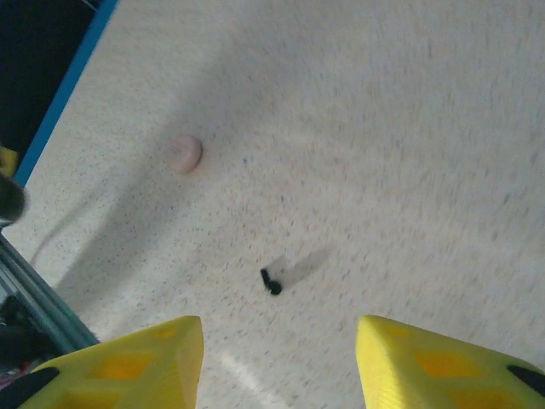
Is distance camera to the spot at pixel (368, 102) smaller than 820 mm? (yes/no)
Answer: Yes
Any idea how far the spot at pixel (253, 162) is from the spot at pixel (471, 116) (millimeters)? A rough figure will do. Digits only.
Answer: 217
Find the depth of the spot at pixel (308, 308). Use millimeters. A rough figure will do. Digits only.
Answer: 305
